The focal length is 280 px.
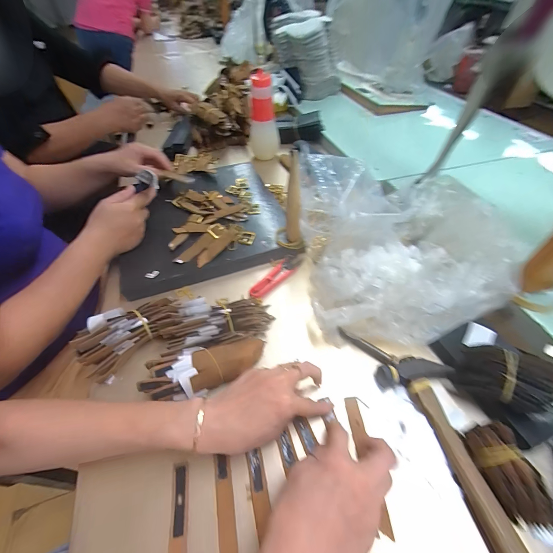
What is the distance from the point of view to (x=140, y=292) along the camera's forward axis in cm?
42.2

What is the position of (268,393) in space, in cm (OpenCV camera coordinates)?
(-0.8, 11.6, 27.4)

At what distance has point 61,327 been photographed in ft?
1.287

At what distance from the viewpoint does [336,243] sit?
1.373 ft

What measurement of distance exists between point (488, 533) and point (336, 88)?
3.435 feet

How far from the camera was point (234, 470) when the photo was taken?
28.6 cm

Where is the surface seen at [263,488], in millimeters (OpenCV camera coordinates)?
(-13, 211, 275)

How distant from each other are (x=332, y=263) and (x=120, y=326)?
30.2 centimetres

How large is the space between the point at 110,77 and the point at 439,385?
1076mm

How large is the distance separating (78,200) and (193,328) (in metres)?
0.443

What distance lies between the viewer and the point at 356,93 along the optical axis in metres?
0.849

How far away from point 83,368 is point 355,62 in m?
1.169

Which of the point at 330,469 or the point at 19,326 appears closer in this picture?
the point at 330,469

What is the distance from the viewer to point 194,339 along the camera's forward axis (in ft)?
1.144

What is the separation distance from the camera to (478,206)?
0.381 m

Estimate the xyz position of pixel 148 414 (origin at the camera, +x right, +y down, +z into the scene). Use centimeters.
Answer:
(-12.6, 13.7, 27.3)

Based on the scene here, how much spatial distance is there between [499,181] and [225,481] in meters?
0.749

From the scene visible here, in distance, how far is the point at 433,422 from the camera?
30.1 cm

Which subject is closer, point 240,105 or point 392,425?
point 392,425

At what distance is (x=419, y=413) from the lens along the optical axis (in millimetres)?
314

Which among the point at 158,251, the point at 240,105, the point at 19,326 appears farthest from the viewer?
the point at 240,105

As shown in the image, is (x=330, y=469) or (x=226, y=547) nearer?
(x=330, y=469)

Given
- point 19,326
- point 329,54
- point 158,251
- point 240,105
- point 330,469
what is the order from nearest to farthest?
point 330,469 < point 19,326 < point 158,251 < point 240,105 < point 329,54
